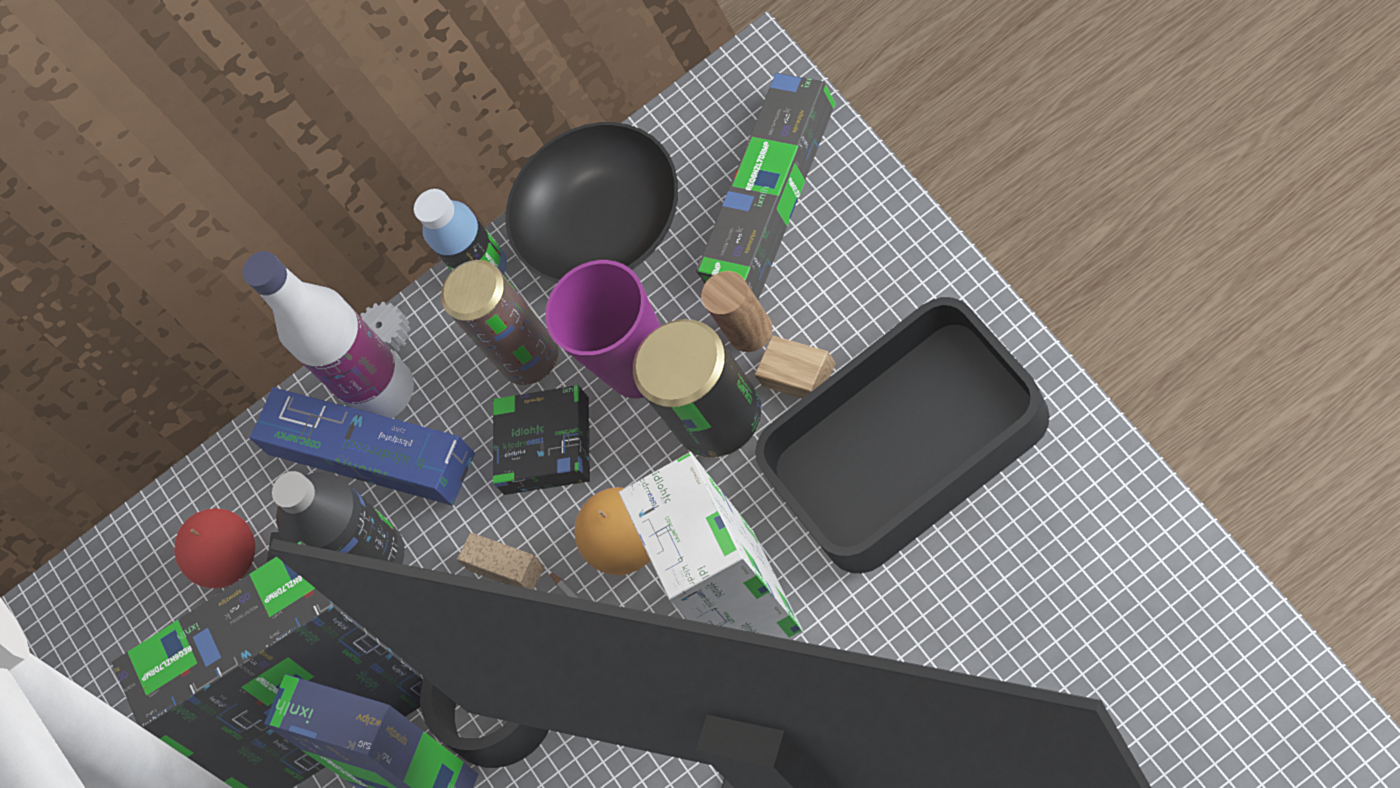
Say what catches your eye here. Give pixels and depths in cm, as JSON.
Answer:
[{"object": "block", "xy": [793, 367], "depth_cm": 218.4}]

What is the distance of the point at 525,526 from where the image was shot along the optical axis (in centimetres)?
222.9

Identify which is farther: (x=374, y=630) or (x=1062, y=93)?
(x=1062, y=93)

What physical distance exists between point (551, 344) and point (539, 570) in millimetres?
193

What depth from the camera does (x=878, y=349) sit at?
7.062ft

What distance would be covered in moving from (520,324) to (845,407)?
0.883 ft

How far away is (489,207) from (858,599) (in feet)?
2.777

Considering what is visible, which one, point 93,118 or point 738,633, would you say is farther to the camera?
point 93,118

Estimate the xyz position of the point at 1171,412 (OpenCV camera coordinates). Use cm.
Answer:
(49.9, 2.0, 291.8)

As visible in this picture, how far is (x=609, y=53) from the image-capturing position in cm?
273.7

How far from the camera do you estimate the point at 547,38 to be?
2669 mm

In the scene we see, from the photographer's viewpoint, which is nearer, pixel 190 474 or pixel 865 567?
pixel 865 567

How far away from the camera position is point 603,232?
2.318 metres

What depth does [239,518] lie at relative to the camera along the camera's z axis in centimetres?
227.0

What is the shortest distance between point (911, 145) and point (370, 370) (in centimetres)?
107.1

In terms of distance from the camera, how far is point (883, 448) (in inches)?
84.85

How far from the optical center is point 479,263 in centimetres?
218.5

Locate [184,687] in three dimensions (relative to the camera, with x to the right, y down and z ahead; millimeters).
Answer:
(-378, 215, 2023)
